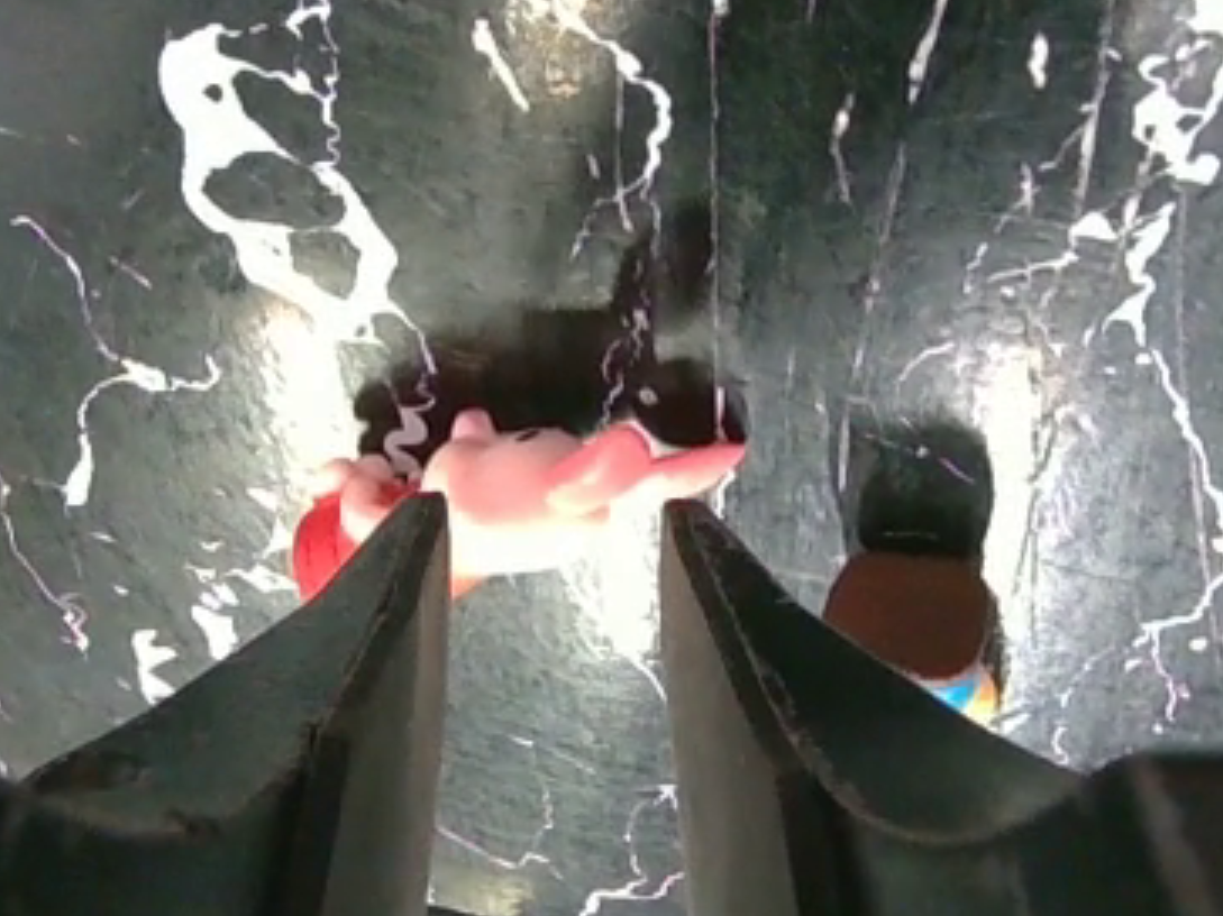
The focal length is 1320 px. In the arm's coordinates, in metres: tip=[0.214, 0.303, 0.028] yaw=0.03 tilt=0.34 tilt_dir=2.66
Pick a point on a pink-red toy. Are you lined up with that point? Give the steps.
Pink-red toy: at (507, 473)
Going straight down, the gripper lands at: (562, 499)
Offset right in the image: about -0.008 m
Offset up in the image: about 0.000 m
Image right, in the arm's axes = (cos(yaw), sin(yaw)) = (cos(0.03), sin(0.03)) = (1.000, 0.030)
Image up, in the arm's axes = (-sin(yaw), cos(yaw)) = (-0.030, 1.000)
Move = offset right * image right + offset up * image up = -0.008 * (1.000, 0.030) + 0.000 * (-0.030, 1.000) = (-0.008, 0.000) m
New position = tip + move = (0.214, 0.303) + (-0.008, 0.000) = (0.206, 0.303) m
Length of the move = sqrt((-0.008)^2 + 0.000^2) = 0.008 m
Lined up (within 0.02 m)? 0.008 < 0.02, so yes
